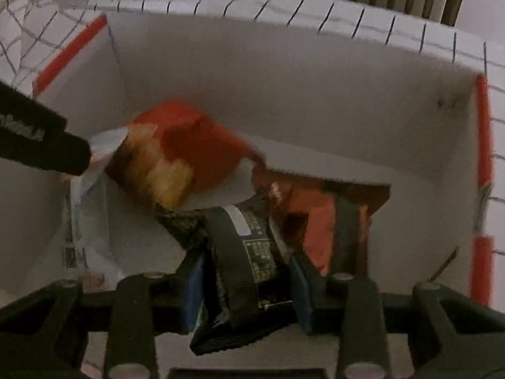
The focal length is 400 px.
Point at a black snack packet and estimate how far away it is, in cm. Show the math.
Location: (246, 275)
Edge pixels: (213, 207), (250, 343)
Size in pixels = √((250 - 213)² + (343 - 207)²) = 141 px
Physical size ≈ 4.6 cm
Distance from the camera = focal length · physical size / size in pixels = 400 · 4.6 / 141 = 13.0 cm
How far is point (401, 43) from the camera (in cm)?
38.3
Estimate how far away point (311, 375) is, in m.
0.057
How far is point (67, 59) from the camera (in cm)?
24.5
